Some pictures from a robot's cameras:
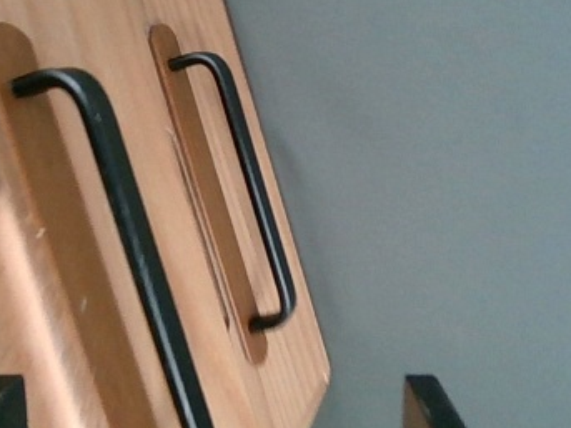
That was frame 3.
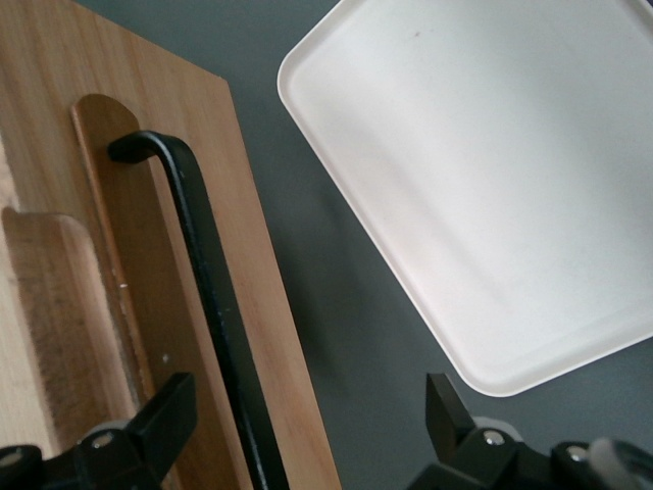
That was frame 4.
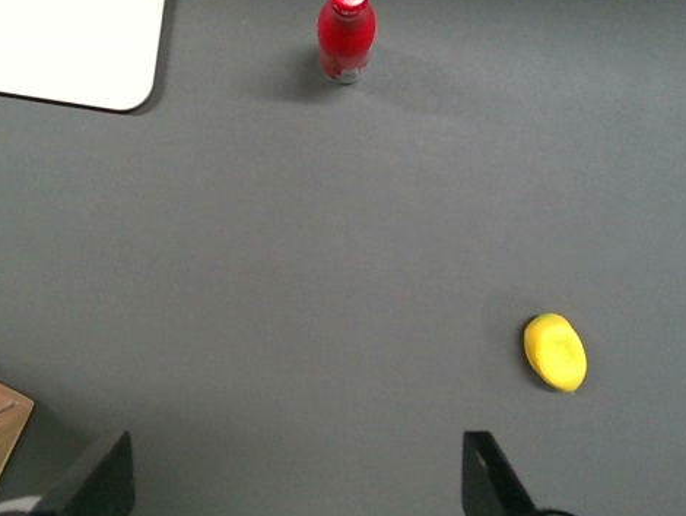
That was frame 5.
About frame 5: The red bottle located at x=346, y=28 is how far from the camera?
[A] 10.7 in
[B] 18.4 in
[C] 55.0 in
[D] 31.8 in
[B]
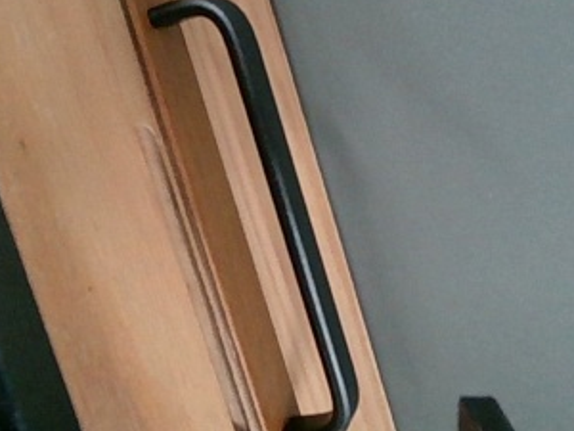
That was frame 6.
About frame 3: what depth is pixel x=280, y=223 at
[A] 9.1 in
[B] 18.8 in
[B]
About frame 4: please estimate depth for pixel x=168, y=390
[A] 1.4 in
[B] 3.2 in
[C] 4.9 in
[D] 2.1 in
[C]
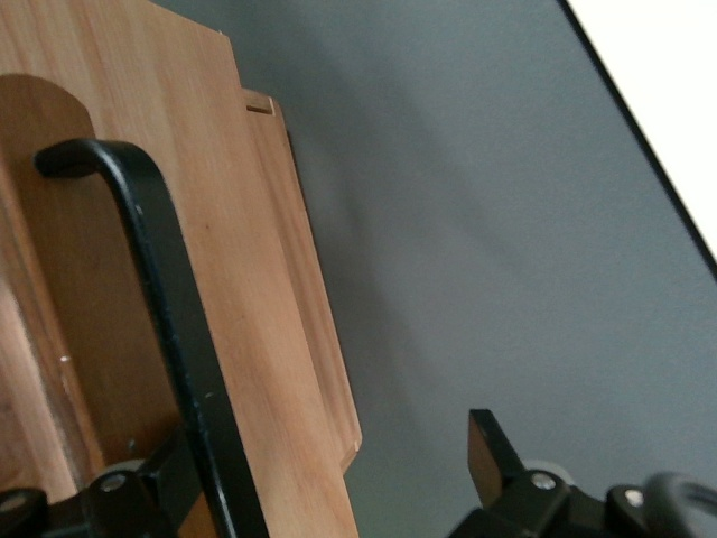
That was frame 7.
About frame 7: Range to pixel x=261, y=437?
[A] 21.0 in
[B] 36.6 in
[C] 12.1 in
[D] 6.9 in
[D]
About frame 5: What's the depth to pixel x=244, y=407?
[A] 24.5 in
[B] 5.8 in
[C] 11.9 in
[A]
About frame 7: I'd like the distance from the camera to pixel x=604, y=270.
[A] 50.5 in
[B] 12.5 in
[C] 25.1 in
[B]
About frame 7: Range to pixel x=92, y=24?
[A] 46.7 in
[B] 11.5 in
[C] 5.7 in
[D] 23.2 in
[C]
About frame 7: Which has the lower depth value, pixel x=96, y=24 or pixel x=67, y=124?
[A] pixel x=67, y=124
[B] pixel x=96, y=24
[A]
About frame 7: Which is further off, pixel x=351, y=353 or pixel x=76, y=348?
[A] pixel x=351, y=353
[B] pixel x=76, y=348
[A]
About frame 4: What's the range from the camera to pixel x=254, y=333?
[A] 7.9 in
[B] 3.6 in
[A]
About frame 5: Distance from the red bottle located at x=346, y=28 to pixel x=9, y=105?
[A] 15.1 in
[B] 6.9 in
[A]
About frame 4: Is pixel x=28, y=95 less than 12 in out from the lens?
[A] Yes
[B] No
[A]
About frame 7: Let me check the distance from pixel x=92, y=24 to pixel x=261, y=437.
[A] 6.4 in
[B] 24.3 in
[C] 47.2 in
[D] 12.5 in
[A]
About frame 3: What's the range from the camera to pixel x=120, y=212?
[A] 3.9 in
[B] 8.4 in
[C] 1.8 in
[B]
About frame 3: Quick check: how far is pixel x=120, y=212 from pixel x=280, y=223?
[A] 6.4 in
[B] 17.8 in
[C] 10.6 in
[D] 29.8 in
[C]
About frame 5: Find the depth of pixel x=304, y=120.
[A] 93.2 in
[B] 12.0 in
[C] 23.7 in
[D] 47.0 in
[C]
